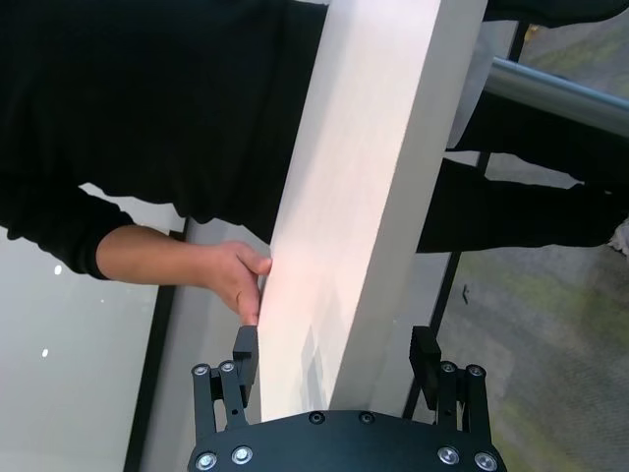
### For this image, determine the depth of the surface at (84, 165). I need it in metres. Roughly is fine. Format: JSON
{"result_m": 0.51}

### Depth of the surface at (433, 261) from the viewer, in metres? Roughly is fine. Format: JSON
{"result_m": 1.48}

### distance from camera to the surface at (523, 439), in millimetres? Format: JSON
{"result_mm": 1013}

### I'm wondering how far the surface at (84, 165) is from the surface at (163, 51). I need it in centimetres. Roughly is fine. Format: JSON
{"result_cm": 18}

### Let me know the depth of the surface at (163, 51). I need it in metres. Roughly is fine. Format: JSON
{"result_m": 0.45}

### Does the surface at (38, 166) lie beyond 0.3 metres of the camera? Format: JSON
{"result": true}

